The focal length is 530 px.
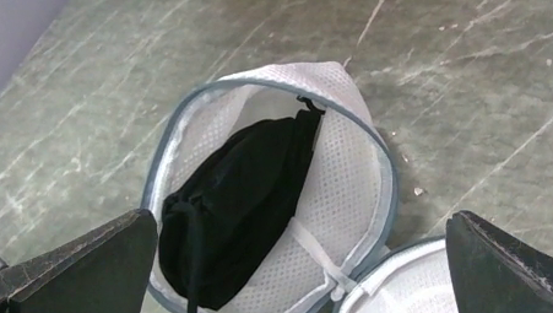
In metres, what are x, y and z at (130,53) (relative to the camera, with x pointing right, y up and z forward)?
(-0.170, 0.121, 0.640)

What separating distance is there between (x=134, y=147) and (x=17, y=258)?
0.164 metres

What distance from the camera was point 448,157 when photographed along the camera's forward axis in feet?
1.214

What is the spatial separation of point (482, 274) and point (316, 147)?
25.3 centimetres

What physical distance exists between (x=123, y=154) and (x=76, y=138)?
8.8cm

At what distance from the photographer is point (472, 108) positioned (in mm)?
378

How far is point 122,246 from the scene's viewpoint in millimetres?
129

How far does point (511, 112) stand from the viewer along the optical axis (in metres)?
0.361

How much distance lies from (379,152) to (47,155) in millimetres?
432

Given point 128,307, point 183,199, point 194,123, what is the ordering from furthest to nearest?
point 194,123 → point 183,199 → point 128,307

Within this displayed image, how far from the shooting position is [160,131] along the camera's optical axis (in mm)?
543

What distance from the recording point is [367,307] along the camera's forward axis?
33.6cm

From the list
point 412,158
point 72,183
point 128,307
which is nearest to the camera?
point 128,307

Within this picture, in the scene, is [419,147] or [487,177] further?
[419,147]

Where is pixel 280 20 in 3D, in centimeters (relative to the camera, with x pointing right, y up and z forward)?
(0.5, 13.6, 53.3)

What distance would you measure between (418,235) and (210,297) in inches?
5.63

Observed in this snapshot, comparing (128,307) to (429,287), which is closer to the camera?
(128,307)

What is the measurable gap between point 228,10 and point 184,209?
1.132ft

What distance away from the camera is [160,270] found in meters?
0.316

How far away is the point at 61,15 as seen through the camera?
774 millimetres

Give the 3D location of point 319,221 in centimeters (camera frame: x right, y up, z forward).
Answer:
(2.8, -4.2, 34.3)

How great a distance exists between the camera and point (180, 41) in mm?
600

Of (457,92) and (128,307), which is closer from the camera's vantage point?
(128,307)
